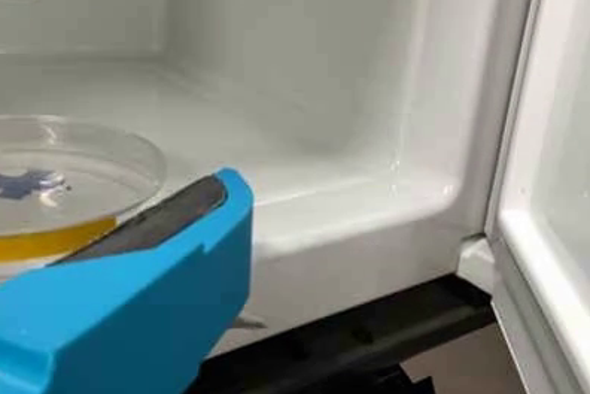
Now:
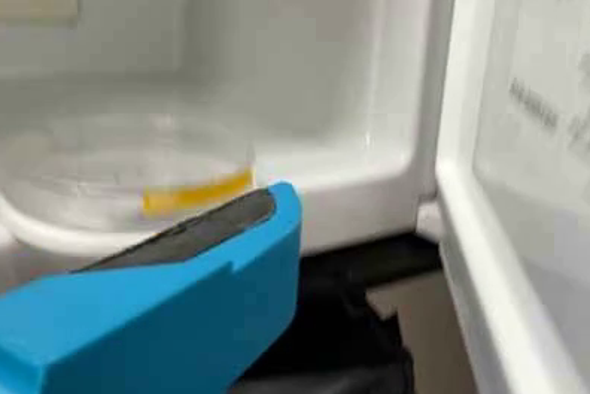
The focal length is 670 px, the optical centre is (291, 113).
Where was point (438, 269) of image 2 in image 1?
[491, 322]
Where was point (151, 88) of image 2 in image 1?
[125, 78]
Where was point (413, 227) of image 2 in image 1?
[454, 269]
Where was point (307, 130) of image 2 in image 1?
[320, 143]
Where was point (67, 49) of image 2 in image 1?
[24, 28]
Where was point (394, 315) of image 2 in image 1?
[427, 378]
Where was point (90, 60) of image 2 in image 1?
[52, 41]
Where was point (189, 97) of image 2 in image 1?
[172, 91]
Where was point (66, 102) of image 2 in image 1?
[21, 97]
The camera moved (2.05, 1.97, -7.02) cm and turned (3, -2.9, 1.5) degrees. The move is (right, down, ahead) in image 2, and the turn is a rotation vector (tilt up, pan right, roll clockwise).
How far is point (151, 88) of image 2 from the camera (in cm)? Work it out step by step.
In image 1: (125, 78)
Lens distortion: small
With the camera's turn undone = (125, 78) rotated by (-3, 2.9, -1.5) degrees = (160, 117)
Shift in y = 117 - 88 = 29 px
Pixels from centre = 117 - 113 = 4 px
Depth = (focal length * move down - pixels from centre * move ahead) / shift = (670 * 1.97 - 4 * (-7.02)) / 29 = (1319.9 - (-28.08)) / 29 = 1347.98 / 29 = 46.5 cm
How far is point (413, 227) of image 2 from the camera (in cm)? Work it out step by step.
In image 1: (454, 269)
Lens distortion: small
With the camera's turn undone = (454, 269) rotated by (-3, 2.9, -1.5) degrees = (498, 304)
Shift in x = 498 - 413 = 85 px
Pixels from centre = 498 - 291 = 207 px
Depth = (focal length * move right - pixels from centre * move ahead) / shift = (670 * 2.05 - 207 * (-7.02)) / 85 = (1373.5 - (-1453.14)) / 85 = 2826.64 / 85 = 33.3 cm
